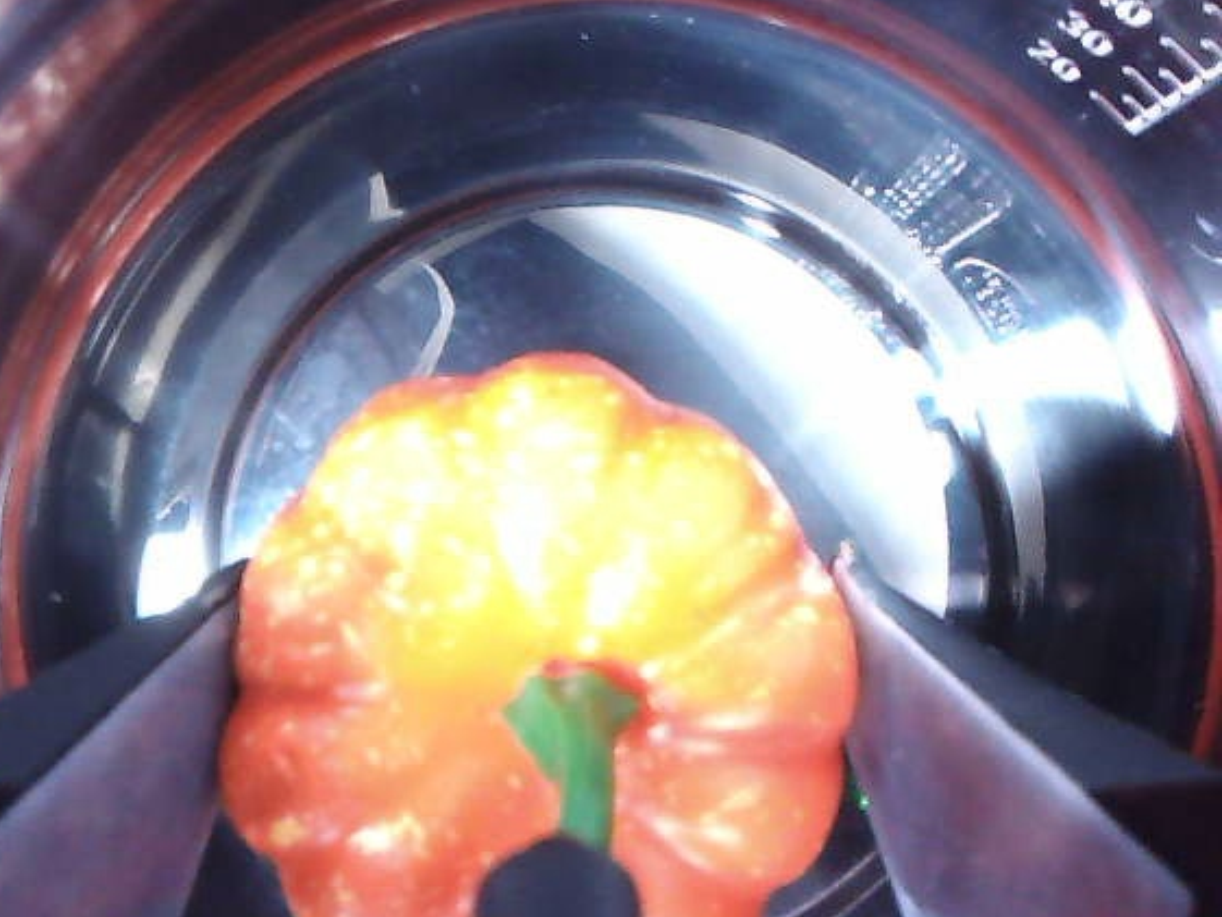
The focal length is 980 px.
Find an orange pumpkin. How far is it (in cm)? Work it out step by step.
Location: (536, 619)
Edge pixels: (238, 637), (852, 637)
Apparent size = 852 - 238 = 614 px
Physical size ~ 7.0 cm
Distance = focal length * physical size / apparent size = 980 * 7.0 / 614 = 11.2 cm
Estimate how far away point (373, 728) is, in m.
0.108
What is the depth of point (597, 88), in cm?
16.6
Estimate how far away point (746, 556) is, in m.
0.111
